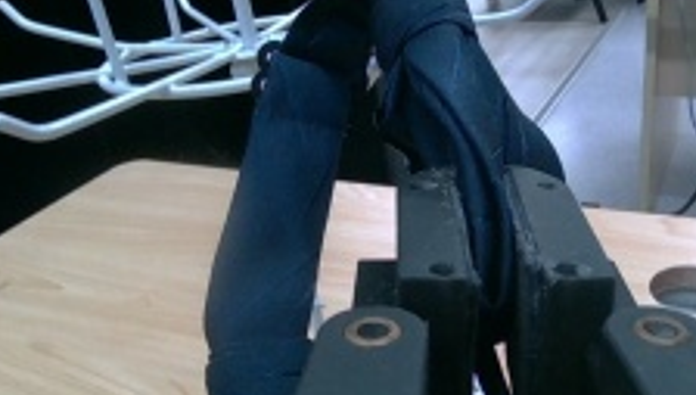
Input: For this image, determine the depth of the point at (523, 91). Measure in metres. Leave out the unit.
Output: 2.423
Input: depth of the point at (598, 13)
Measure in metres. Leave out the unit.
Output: 3.005
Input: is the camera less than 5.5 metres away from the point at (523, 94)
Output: Yes
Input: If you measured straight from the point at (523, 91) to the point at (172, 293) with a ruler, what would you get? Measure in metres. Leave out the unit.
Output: 2.134
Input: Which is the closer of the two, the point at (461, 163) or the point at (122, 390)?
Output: point at (461, 163)
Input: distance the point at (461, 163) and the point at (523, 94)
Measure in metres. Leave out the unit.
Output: 2.396
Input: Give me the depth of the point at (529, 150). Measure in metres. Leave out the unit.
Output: 0.121
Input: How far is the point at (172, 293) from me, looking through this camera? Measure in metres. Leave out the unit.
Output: 0.484
